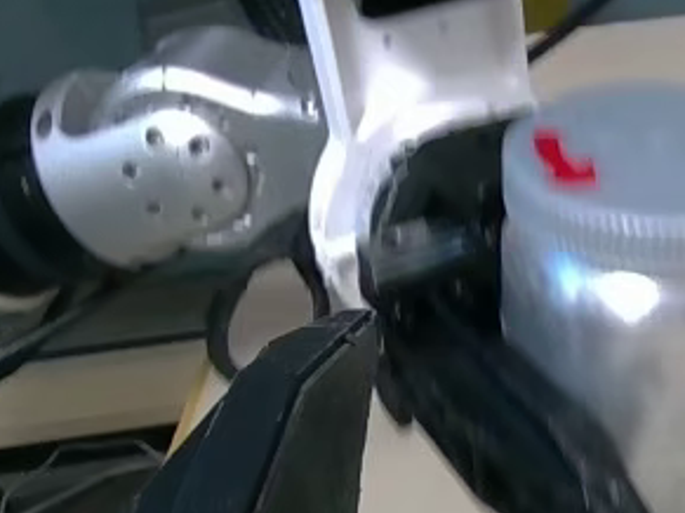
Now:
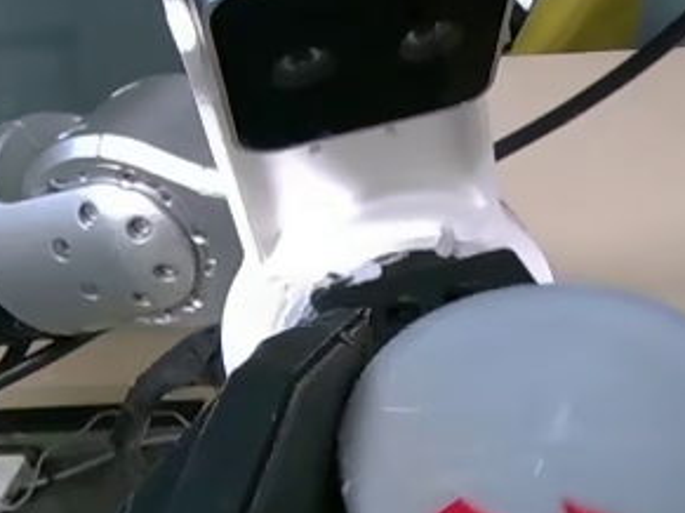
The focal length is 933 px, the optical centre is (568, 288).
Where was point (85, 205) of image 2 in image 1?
[151, 131]
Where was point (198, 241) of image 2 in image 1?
[250, 158]
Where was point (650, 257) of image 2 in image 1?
hidden
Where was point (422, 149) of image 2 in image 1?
[465, 43]
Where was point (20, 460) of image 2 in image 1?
out of view
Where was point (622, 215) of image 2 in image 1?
hidden
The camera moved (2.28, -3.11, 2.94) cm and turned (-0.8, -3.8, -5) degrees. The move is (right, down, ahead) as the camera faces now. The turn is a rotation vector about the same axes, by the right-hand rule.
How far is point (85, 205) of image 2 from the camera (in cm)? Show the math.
In image 1: (151, 131)
Lens distortion: small
Corrected for the turn = (151, 131) rotated by (0.8, 3.8, 5) degrees = (237, 90)
Shift in x = 237 - 85 = 152 px
Pixels from centre = 237 - 568 = -331 px
Depth = (focal length * move right - pixels from centre * move ahead) / shift = (933 * 2.28 - (-331) * 2.94) / 152 = (2127.24 - (-973.14)) / 152 = 3100.38 / 152 = 20.4 cm
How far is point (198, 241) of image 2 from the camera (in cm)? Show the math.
In image 1: (250, 158)
Lens distortion: small
Corrected for the turn = (250, 158) rotated by (0.8, 3.8, 5) degrees = (330, 123)
Shift in x = 330 - 198 = 132 px
Pixels from centre = 330 - 568 = -238 px
Depth = (focal length * move right - pixels from centre * move ahead) / shift = (933 * 2.28 - (-238) * 2.94) / 132 = (2127.24 - (-699.72)) / 132 = 2826.96 / 132 = 21.4 cm
